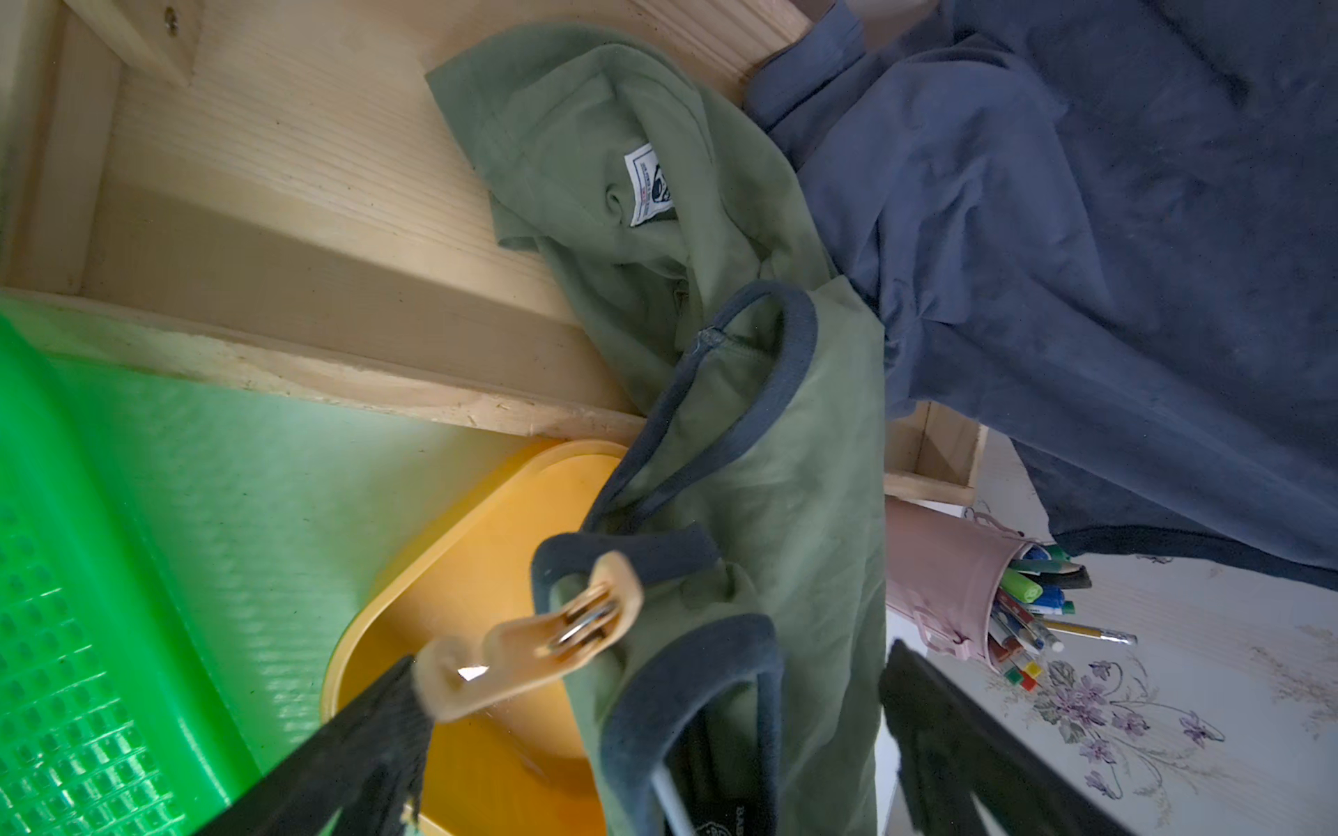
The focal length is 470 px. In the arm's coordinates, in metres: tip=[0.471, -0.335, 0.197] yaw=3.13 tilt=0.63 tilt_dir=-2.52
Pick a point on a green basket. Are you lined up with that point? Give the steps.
Green basket: pixel (160, 729)
Spot straight below the gripper: (490, 482)
Gap right in the picture ≈ -0.102 m
Gap up in the picture ≈ -0.030 m
Picture right, in the arm's axes = (cos(yaw), sin(yaw)) = (cos(3.13), sin(3.13)) = (-1.000, 0.012)
Picture up, in the arm's axes = (-sin(yaw), cos(yaw)) = (-0.012, -1.000)
Move = gap right × picture right + gap up × picture up = -0.102 × (-1.000, 0.012) + (-0.030) × (-0.012, -1.000) = (0.102, 0.029) m
Target = tip + move = (0.471, -0.335) + (0.102, 0.029) = (0.573, -0.306) m
Distance to move = √(0.102² + 0.029²) = 0.106 m
Lined up (within 0.02 m)? 0.106 ≥ 0.02, so no
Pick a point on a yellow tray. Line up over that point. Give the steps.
Yellow tray: pixel (509, 782)
Spot straight below the gripper: (490, 482)
Gap right in the picture ≈ 0.001 m
Gap up in the picture ≈ -0.158 m
Picture right, in the arm's axes = (cos(yaw), sin(yaw)) = (cos(3.13), sin(3.13)) = (-1.000, 0.012)
Picture up, in the arm's axes = (-sin(yaw), cos(yaw)) = (-0.012, -1.000)
Move = gap right × picture right + gap up × picture up = 0.001 × (-1.000, 0.012) + (-0.158) × (-0.012, -1.000) = (0.001, 0.158) m
Target = tip + move = (0.471, -0.335) + (0.001, 0.158) = (0.472, -0.177) m
Distance to move = √(0.001² + 0.158²) = 0.158 m
Lined up already (within 0.02 m)? 0.158 ≥ 0.02, so no
